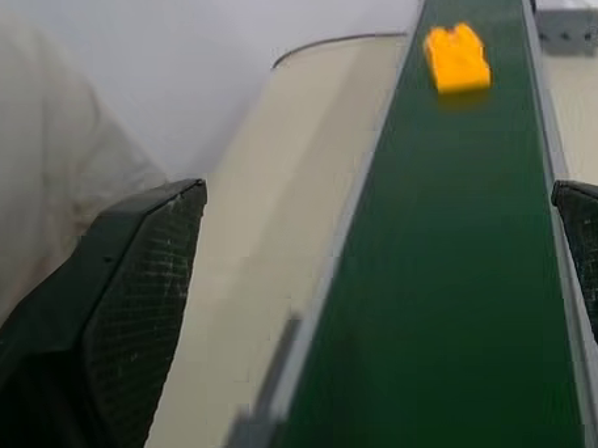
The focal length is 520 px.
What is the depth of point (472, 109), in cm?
28.4
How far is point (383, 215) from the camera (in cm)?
22.2
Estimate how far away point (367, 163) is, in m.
0.26
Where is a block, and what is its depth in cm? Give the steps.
Position in the image: (457, 58)
Edge pixels: (429, 64), (484, 53)
Span in the image = √((484 - 429)² + (64 - 53)²) = 56 px
Actual span ≈ 3.5 cm
Depth = focal length · actual span / span in the image = 520 · 3.5 / 56 = 32.5 cm
